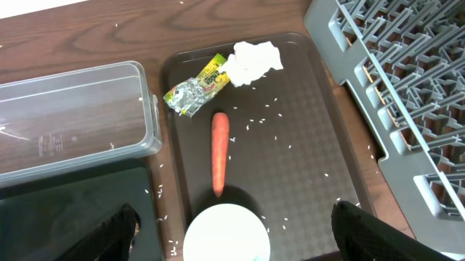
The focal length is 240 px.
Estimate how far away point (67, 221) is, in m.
0.370
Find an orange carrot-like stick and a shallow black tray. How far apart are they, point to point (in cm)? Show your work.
Orange carrot-like stick: pixel (220, 126), depth ~ 38.8 cm
Shallow black tray: pixel (278, 183), depth ~ 39.3 cm
Difference across the image ~ 13.6 cm
Depth difference = 39.3 - 38.8 = 0.5 cm
Straight-line distance = sqrt(difference across the image**2 + depth difference**2) = sqrt(13.6**2 + 0.5**2) = 13.6 cm
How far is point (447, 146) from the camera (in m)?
0.417
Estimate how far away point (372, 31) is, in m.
0.396
